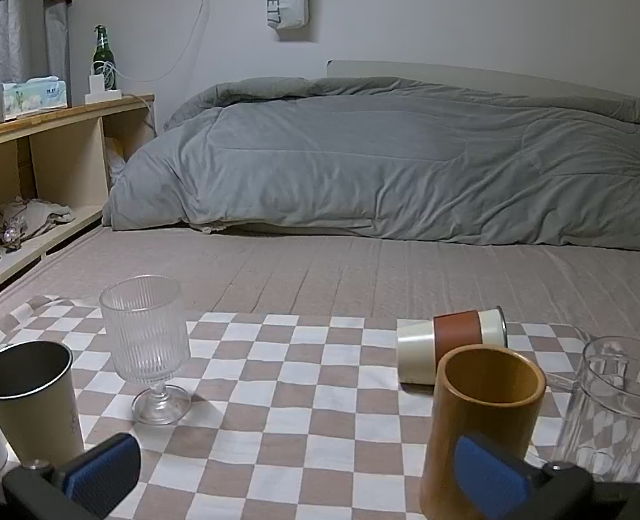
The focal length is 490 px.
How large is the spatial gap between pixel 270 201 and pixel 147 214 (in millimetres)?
299

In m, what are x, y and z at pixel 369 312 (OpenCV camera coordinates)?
(0.080, 0.084, 0.777)

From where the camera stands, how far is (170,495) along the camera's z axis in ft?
1.07

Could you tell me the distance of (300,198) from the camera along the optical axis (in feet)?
3.63

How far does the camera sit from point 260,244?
3.543 ft

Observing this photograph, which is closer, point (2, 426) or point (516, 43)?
point (2, 426)

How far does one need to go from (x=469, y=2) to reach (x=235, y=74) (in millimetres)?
745

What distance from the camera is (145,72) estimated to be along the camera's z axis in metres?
1.43

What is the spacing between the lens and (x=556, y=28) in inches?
49.86

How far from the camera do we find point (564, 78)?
1.32 metres

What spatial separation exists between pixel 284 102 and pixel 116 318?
1057 millimetres

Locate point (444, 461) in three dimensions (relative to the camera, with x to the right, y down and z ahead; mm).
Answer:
(79, 123, 279)

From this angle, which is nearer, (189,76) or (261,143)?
(261,143)

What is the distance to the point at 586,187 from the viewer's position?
108.2 cm

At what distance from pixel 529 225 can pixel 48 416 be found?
1.06m

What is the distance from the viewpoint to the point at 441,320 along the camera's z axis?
17.67 inches

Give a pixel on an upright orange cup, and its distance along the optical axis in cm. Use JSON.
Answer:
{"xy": [475, 411], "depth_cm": 25.5}

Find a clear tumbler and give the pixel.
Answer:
(614, 409)

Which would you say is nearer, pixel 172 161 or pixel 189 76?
pixel 172 161
